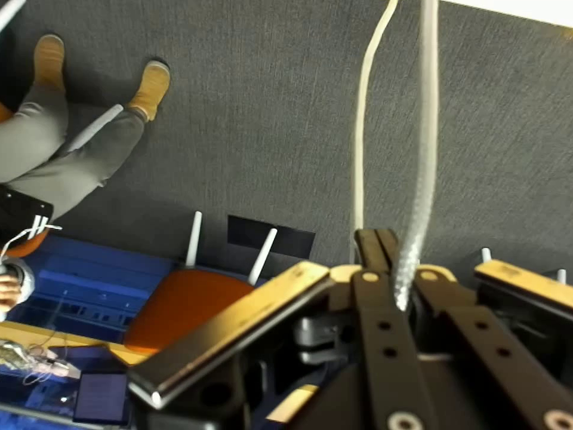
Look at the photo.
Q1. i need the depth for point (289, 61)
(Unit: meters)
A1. 1.45 m

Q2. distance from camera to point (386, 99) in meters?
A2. 1.47 m

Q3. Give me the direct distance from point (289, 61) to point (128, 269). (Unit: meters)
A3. 1.53 m

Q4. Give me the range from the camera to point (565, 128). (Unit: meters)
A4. 1.41 m

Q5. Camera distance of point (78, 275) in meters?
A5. 2.36 m

